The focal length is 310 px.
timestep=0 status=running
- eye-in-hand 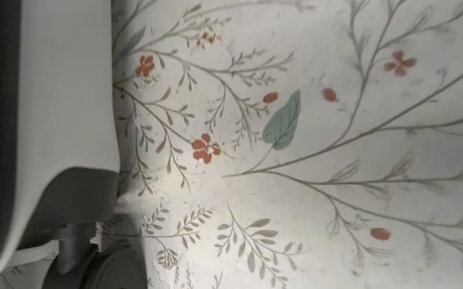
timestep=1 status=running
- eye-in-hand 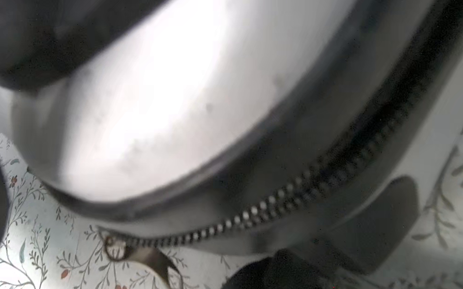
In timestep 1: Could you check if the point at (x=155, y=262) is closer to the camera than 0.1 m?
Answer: no
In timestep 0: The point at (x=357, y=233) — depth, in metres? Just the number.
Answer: 0.175
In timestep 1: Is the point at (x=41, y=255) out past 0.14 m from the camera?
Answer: yes
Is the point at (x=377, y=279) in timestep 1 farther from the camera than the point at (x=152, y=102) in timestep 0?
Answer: no
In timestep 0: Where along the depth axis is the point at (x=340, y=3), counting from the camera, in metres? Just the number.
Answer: 0.189
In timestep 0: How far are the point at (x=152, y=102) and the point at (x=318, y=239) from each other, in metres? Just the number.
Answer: 0.135
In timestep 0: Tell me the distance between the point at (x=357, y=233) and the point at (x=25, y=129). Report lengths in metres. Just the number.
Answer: 0.169
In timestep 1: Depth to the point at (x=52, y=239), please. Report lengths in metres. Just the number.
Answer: 0.290
